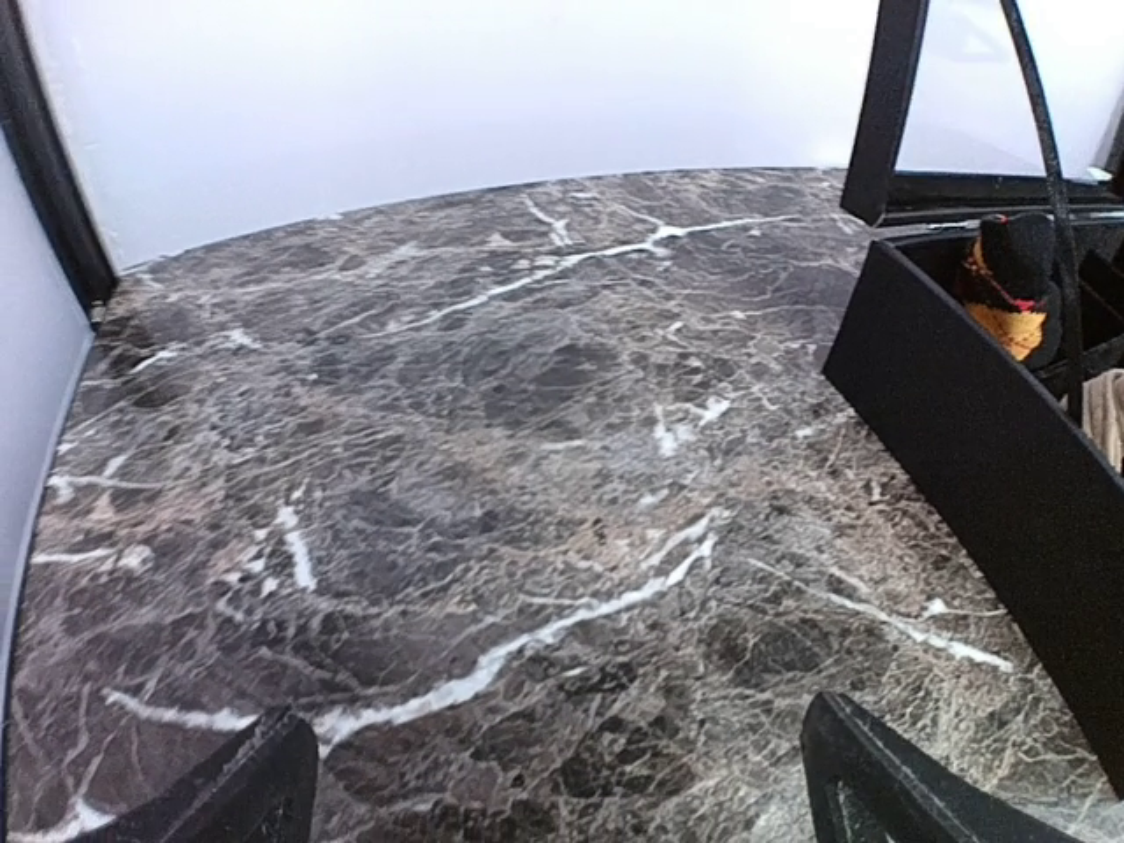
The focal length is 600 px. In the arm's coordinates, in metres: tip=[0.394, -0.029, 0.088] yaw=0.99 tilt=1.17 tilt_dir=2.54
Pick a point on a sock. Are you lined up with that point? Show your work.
Sock: pixel (1005, 288)
Going straight down, the gripper lands at: (548, 800)
Error right in the picture ≈ 0.185 m
Error up in the picture ≈ 0.148 m
Picture right, in the arm's axes = (cos(yaw), sin(yaw)) = (cos(0.99), sin(0.99)) = (0.549, 0.836)
Picture up, in the arm's axes = (-sin(yaw), cos(yaw)) = (-0.836, 0.549)
Move = error right · picture right + error up · picture up = 0.185 · (0.549, 0.836) + 0.148 · (-0.836, 0.549) = (-0.022, 0.236) m
Goal = tip + move = (0.394, -0.029) + (-0.022, 0.236) = (0.372, 0.207) m
Length of the move = √((-0.022)² + 0.236²) = 0.237 m
Lined up (within 0.02 m)? 0.237 ≥ 0.02, so no
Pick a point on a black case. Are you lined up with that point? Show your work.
Black case: pixel (977, 425)
Going straight down, the gripper lands at: (548, 800)
Error right in the picture ≈ 0.160 m
Error up in the picture ≈ 0.103 m
Picture right, in the arm's axes = (cos(yaw), sin(yaw)) = (cos(0.99), sin(0.99)) = (0.549, 0.836)
Picture up, in the arm's axes = (-sin(yaw), cos(yaw)) = (-0.836, 0.549)
Move = error right · picture right + error up · picture up = 0.160 · (0.549, 0.836) + 0.103 · (-0.836, 0.549) = (0.002, 0.190) m
Goal = tip + move = (0.394, -0.029) + (0.002, 0.190) = (0.396, 0.161) m
Length of the move = √(0.002² + 0.190²) = 0.190 m
Lined up (within 0.02 m)? 0.190 ≥ 0.02, so no
